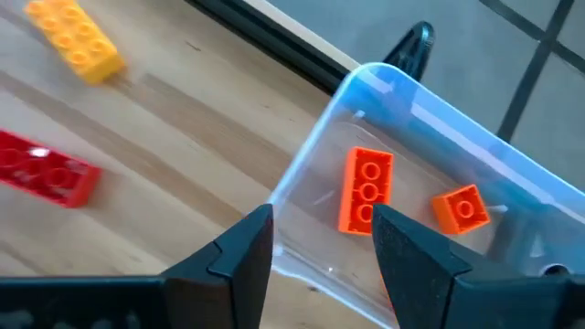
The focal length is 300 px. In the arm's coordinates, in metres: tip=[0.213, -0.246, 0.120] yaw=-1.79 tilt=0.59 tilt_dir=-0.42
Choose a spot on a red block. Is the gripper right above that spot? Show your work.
Red block: at (41, 172)
Where the gripper would land: (288, 223)
Error right in the image ≈ -0.169 m
Error up in the image ≈ 0.032 m
Image right, in the arm's axes = (cos(yaw), sin(yaw)) = (cos(-1.79), sin(-1.79)) = (-0.217, -0.976)
Image up, in the arm's axes = (-sin(yaw), cos(yaw)) = (0.976, -0.217)
Move = error right × image right + error up × image up = -0.169 × (-0.217, -0.976) + 0.032 × (0.976, -0.217) = (0.068, 0.158) m
Goal = tip + move = (0.213, -0.246) + (0.068, 0.158) = (0.281, -0.088) m
Length of the move = √(0.068² + 0.158²) = 0.172 m
Lined up (within 0.02 m)? 0.172 ≥ 0.02, so no
